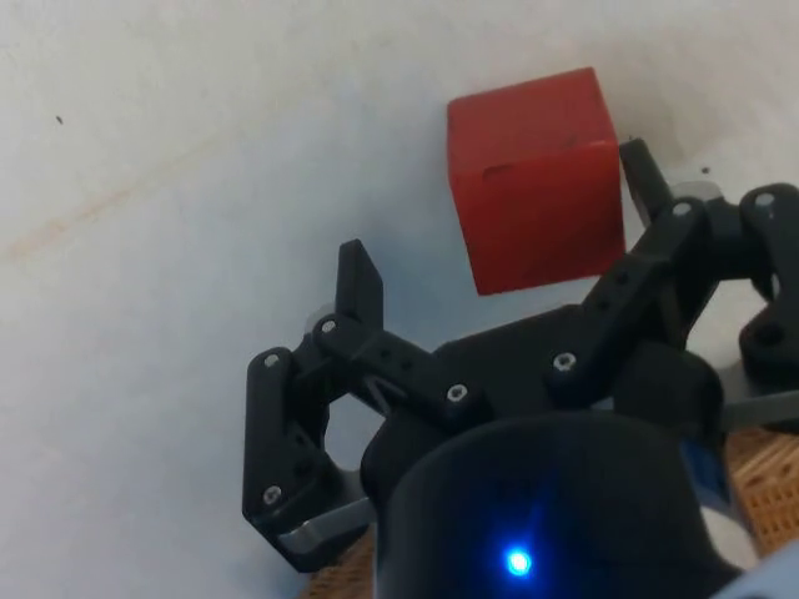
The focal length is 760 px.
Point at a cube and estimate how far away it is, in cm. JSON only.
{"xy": [538, 181], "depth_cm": 21.7}
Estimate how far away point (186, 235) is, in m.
0.300
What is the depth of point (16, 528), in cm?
44.6
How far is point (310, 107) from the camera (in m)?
0.262
